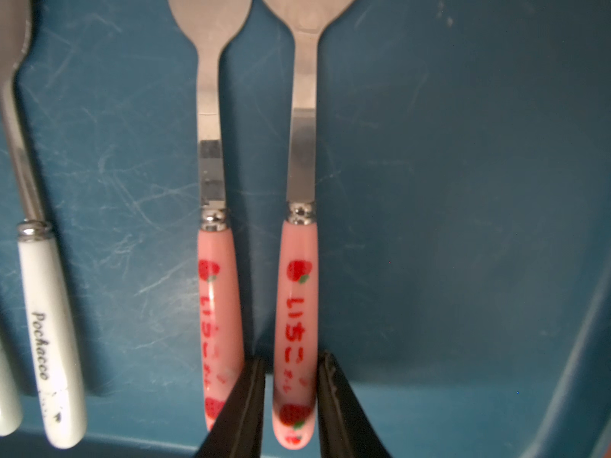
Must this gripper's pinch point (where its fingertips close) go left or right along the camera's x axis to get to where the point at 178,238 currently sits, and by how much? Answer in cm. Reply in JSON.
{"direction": "left", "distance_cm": 4.0}

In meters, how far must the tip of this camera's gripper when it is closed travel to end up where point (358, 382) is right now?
0.025

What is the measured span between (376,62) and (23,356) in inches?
6.62

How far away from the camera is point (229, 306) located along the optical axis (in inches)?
3.22

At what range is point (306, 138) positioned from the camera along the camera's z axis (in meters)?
0.075

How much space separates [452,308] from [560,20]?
8.0 centimetres

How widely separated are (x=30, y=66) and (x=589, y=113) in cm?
16.1

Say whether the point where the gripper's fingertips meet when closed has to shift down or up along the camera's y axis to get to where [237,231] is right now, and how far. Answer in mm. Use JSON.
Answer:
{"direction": "up", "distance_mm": 49}

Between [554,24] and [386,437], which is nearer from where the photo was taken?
[554,24]

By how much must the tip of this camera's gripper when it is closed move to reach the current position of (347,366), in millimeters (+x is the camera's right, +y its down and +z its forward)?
(20, -1, 3)

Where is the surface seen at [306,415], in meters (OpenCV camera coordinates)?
(0.000, 0.058, 0.087)

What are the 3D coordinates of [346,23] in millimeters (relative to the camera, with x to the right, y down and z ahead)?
(11, -51, 69)

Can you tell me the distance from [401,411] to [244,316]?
0.071 meters

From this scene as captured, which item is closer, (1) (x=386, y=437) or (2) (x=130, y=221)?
(2) (x=130, y=221)

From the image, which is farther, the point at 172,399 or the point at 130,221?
the point at 172,399

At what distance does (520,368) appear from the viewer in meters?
0.096

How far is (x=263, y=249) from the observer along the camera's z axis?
3.42 inches

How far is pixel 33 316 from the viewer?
3.34 inches

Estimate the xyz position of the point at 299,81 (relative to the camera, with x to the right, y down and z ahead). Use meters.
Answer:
(-0.002, -0.039, 0.071)

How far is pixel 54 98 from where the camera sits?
2.95 inches

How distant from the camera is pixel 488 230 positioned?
8.3cm

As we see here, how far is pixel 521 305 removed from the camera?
0.089 metres

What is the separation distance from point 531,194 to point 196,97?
0.104 m

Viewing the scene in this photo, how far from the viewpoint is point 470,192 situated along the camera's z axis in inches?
3.15

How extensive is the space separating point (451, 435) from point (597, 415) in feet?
0.151
